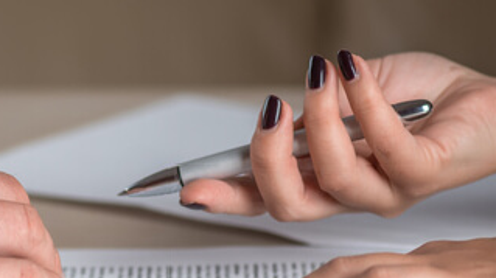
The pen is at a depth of 705 mm.
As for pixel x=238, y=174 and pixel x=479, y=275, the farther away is pixel x=238, y=174.
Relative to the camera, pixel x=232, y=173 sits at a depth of 706 mm.
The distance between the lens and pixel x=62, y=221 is 794 mm.
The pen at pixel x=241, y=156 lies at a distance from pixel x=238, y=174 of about 9 mm.
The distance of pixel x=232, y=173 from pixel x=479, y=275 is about 138 mm.
